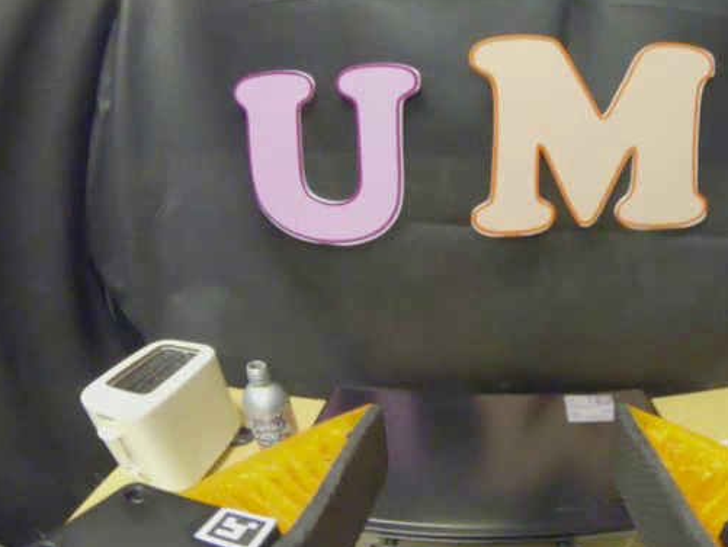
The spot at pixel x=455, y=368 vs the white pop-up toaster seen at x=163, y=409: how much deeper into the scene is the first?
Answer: Relative to the white pop-up toaster seen at x=163, y=409, the spot at pixel x=455, y=368 is further back by 22.5 cm.
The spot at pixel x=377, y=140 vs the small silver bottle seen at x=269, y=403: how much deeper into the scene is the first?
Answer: Relative to the small silver bottle seen at x=269, y=403, the spot at pixel x=377, y=140 is further back by 10.6 cm.
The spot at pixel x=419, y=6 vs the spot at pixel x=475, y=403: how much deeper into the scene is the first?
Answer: Relative to the spot at pixel x=475, y=403, the spot at pixel x=419, y=6 is further back by 10.0 cm.
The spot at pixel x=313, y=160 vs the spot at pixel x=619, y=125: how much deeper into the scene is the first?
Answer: Relative to the spot at pixel x=619, y=125, the spot at pixel x=313, y=160 is further back by 17.1 cm.
